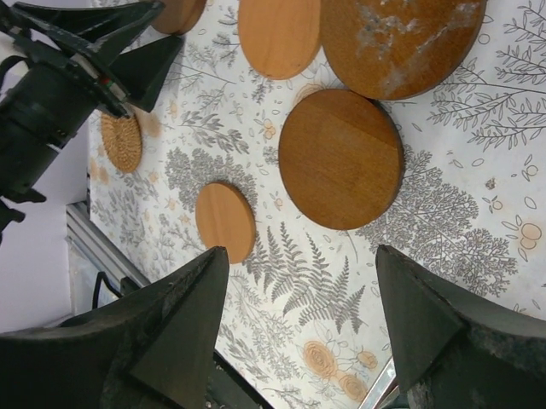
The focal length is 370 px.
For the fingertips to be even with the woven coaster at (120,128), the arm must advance 12.0 inches.
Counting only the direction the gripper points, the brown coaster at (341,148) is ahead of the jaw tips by 5.2 inches.
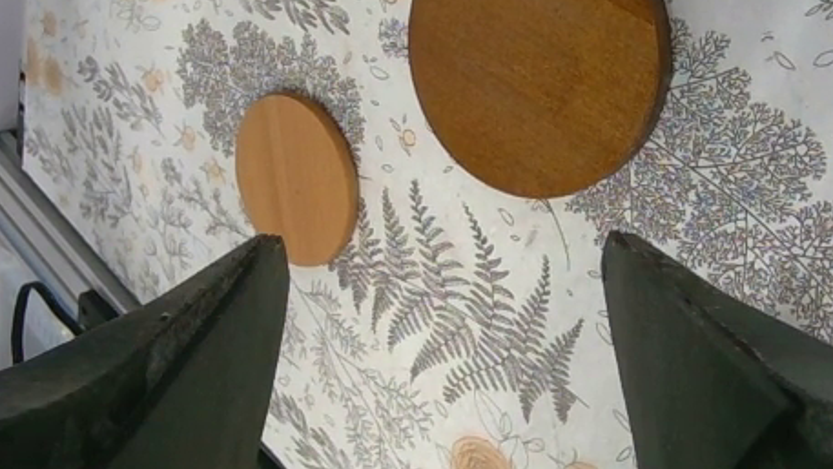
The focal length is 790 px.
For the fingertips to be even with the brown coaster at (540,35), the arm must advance 5.2 inches.
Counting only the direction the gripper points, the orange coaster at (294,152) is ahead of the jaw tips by 6.7 inches.
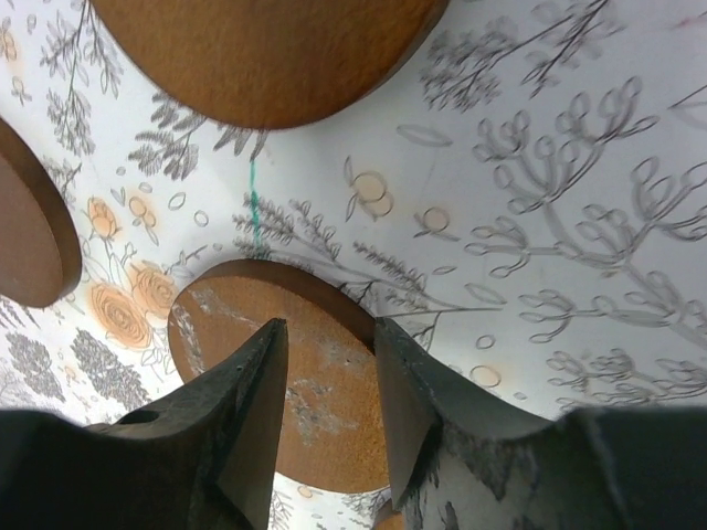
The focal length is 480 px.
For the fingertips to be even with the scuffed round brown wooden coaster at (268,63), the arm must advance 1.3 inches.
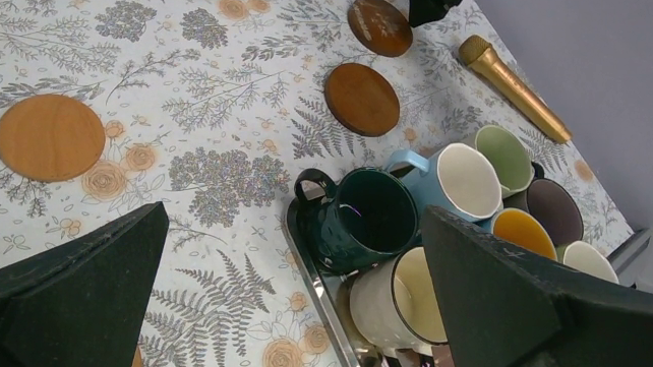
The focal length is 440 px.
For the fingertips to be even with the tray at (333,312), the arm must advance 3.2 inches.
